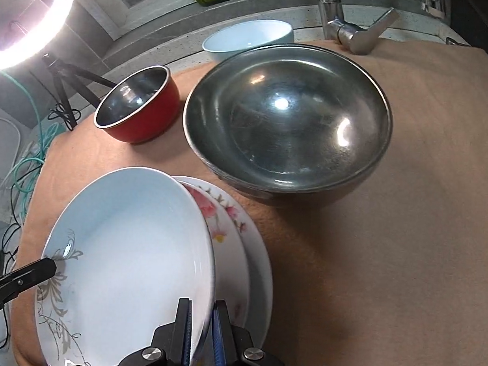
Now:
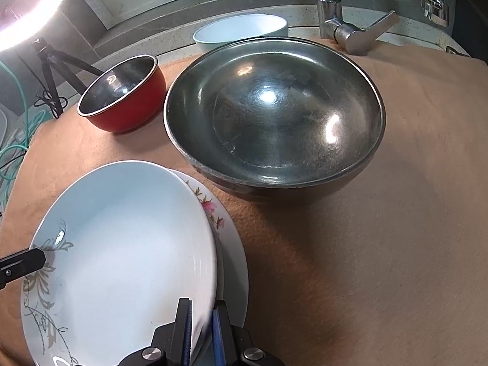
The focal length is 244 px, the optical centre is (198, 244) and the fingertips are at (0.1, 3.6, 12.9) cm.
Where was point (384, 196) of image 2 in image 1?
[395, 194]
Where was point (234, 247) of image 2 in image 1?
[257, 249]
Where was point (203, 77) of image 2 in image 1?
[219, 86]
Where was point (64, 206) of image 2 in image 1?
[71, 216]
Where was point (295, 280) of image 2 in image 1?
[315, 279]
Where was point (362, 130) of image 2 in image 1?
[371, 131]
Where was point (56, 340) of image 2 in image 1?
[70, 346]
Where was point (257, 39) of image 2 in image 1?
[267, 47]
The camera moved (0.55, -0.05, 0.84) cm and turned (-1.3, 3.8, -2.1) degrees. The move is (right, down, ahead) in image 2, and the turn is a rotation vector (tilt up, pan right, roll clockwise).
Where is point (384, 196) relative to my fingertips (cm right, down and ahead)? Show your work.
In image 1: (395, 194)
Lens distortion: too large to triangulate
Depth ≈ 14.8 cm
Right of the camera ≈ 14.7 cm
Down from the camera ≈ -3.8 cm
From the fingertips = (right, down, depth) − fingertips = (14.7, -3.8, 14.8) − (0.1, 3.6, 12.9) = (14.6, -7.4, 1.9) cm
Would closing now pinch that exact spot? no
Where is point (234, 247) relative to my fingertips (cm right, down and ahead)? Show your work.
In image 1: (257, 249)
Lens distortion: small
Corrected for the turn = (257, 249) rotated by (1.3, -3.8, 2.1) degrees = (240, 245)
Parallax in x = 240 − 234 = 6 px, too small to triangulate
Depth ≈ 14.9 cm
Right of the camera = (x − centre x) × depth / focal length = (234 − 198) × 14.9 / 244 = 2.2 cm
Down from the camera = (y − centre y) × depth / focal length = (247 − 244) × 14.9 / 244 = 0.2 cm
From the fingertips = (right, down, depth) − fingertips = (2.2, 0.2, 14.9) − (0.1, 3.6, 12.9) = (2.1, -3.4, 2.0) cm
Would closing now pinch that exact spot? no
